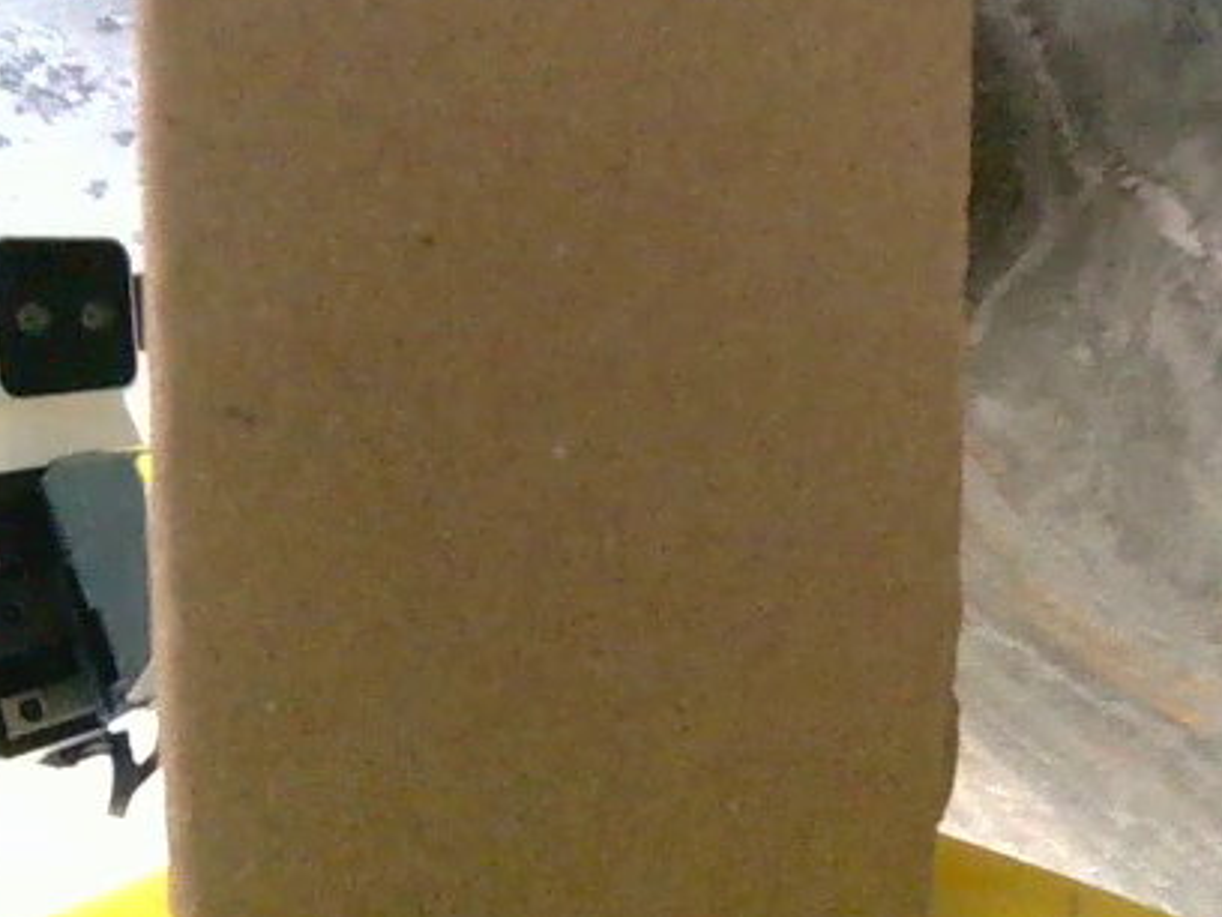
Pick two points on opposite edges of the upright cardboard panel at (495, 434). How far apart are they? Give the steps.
Physical size ~ 3.7 cm
Edge pixels: (154, 434), (959, 434)
Apparent size = 959 - 154 = 805 px
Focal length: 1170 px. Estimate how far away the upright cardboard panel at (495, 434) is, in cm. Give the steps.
Distance from the camera = focal length * physical size / apparent size = 1170 * 3.7 / 805 = 5.4 cm
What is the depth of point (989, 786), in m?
0.14
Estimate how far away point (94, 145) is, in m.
0.65
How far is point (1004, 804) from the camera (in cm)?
13.9
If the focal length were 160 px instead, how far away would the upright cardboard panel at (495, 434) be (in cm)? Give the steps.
Distance from the camera = focal length * physical size / apparent size = 160 * 3.7 / 805 = 0.7 cm
